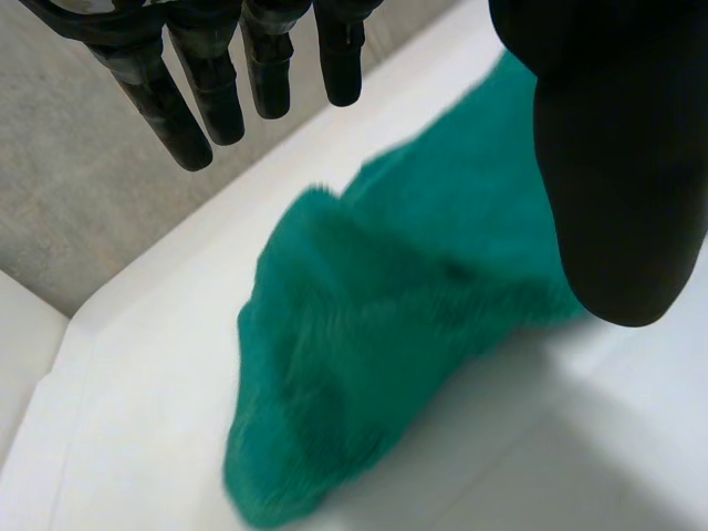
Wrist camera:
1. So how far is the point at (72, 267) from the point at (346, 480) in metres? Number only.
0.555
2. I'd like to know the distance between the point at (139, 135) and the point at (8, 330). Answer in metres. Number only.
0.265
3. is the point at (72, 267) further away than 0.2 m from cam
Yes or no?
Yes
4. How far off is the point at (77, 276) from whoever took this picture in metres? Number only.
0.574
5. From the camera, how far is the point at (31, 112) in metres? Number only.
0.486
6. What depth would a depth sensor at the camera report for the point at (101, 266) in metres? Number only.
0.580
